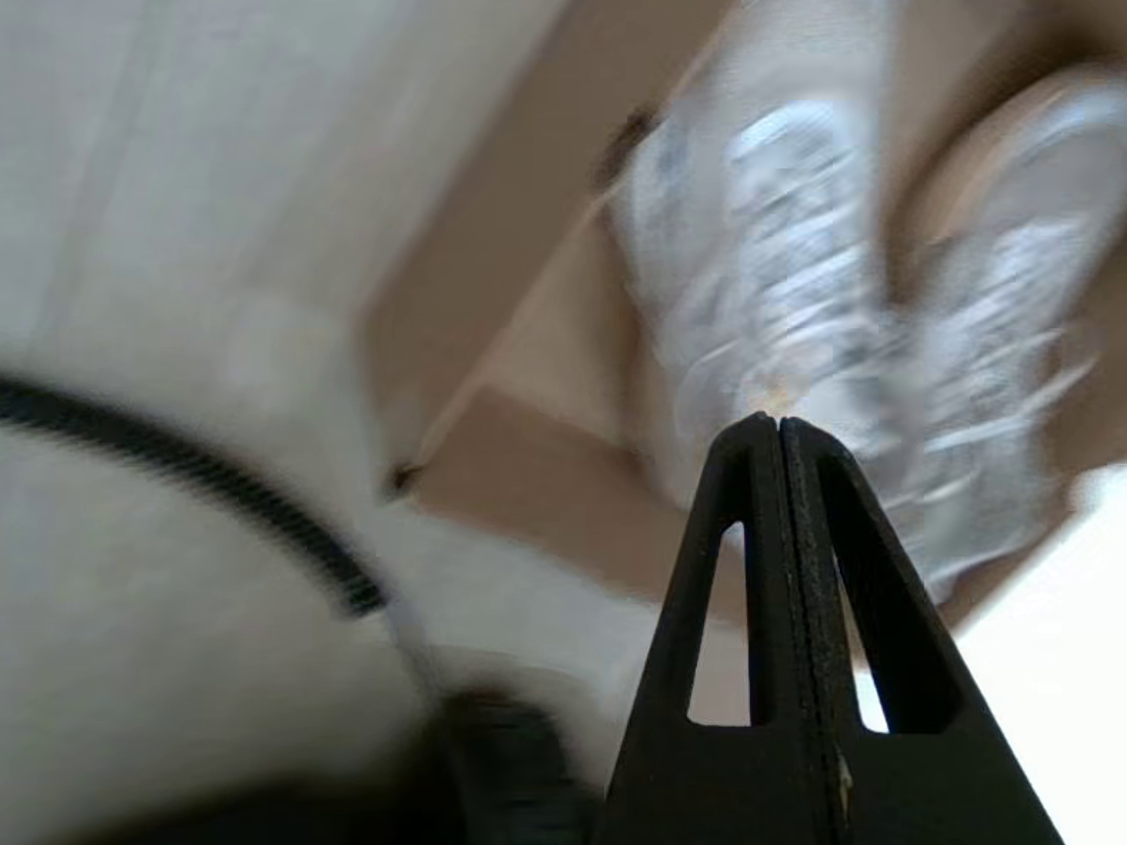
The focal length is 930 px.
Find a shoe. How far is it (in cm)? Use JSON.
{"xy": [743, 210], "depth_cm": 39.5}
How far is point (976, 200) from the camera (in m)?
0.448
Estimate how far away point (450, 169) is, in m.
0.420
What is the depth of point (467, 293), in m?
0.371
